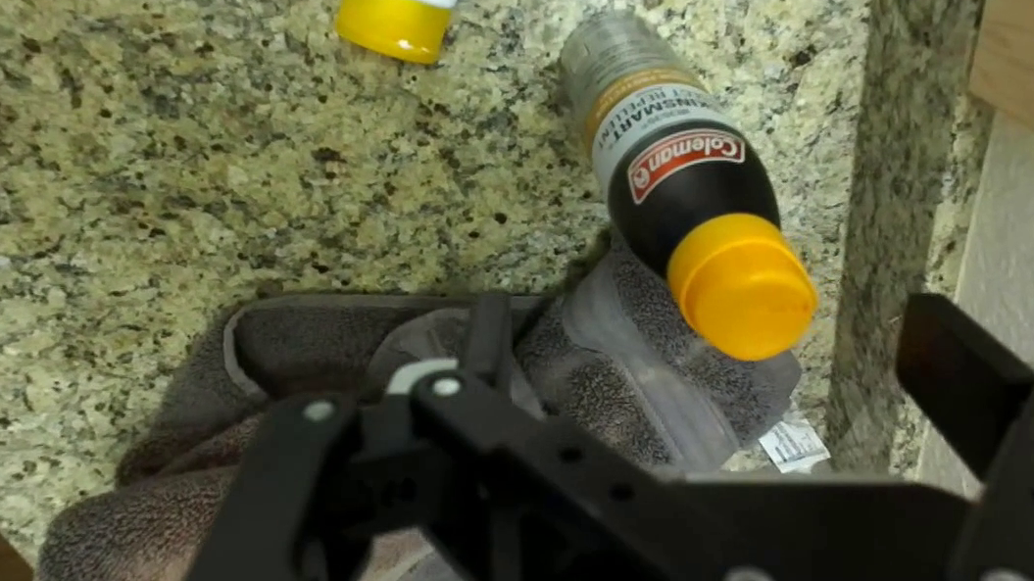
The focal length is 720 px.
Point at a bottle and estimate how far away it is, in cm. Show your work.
Pixel: (678, 168)
Endpoints: (620, 231), (747, 142)
Apparent size = √((747 − 620)² + (231 − 142)²) = 155 px
Physical size ≈ 4.5 cm
Distance = focal length × physical size / apparent size = 720 × 4.5 / 155 = 20.9 cm
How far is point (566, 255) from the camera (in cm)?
39.3
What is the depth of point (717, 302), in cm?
17.5
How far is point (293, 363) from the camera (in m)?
0.39
